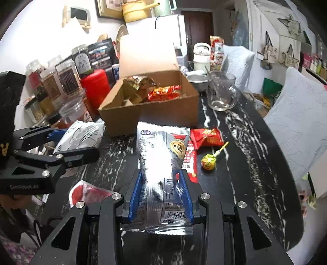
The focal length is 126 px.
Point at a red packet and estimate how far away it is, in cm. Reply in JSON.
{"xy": [163, 92], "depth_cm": 34.1}
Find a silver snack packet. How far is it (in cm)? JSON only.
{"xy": [161, 167], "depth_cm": 10.3}
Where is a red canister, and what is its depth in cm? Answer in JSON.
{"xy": [95, 85], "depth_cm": 35.6}
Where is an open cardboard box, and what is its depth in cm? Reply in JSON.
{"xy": [149, 114], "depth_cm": 27.7}
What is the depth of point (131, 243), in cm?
14.3
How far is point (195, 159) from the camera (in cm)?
23.9
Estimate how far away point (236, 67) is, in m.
0.559
